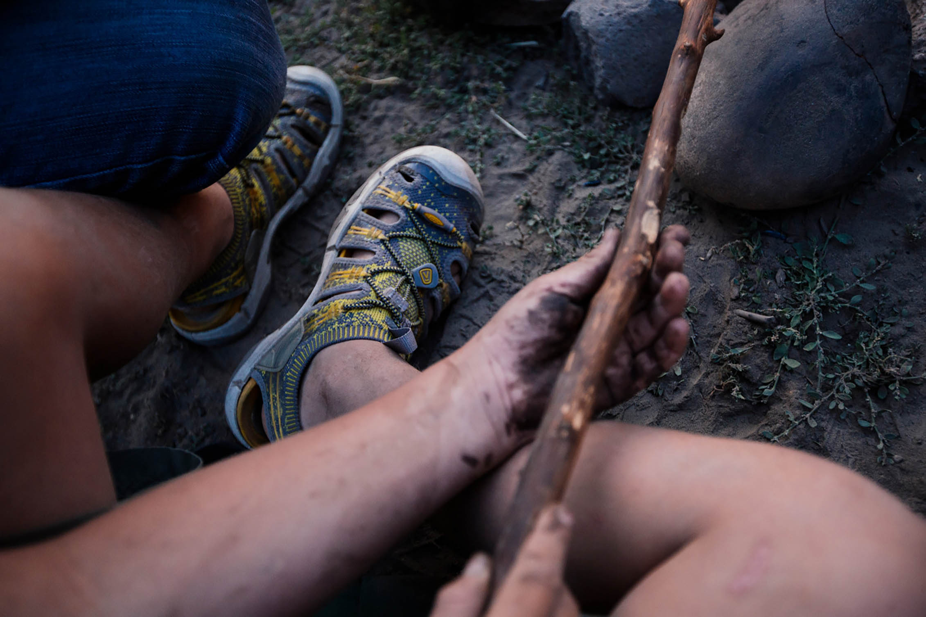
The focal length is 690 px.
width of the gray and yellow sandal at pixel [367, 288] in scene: 8.0 cm
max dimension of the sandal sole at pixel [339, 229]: 22.2 cm
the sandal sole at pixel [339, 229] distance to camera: 44.6 cm
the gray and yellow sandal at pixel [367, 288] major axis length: 21.8 cm
